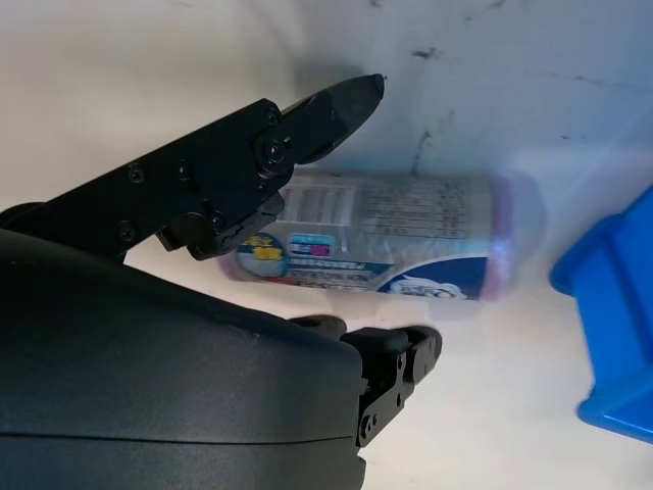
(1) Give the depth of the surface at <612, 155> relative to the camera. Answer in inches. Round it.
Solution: 6
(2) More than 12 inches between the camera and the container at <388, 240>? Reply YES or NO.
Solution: NO
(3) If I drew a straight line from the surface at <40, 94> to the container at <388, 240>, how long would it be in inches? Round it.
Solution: 6
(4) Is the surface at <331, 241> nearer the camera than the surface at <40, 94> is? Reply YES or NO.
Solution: YES
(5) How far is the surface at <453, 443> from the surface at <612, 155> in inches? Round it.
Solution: 11
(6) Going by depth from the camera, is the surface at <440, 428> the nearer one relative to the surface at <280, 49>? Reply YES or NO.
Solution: NO
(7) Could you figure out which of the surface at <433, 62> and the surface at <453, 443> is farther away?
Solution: surface at <453, 443>
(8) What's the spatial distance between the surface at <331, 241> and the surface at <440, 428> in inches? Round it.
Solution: 10
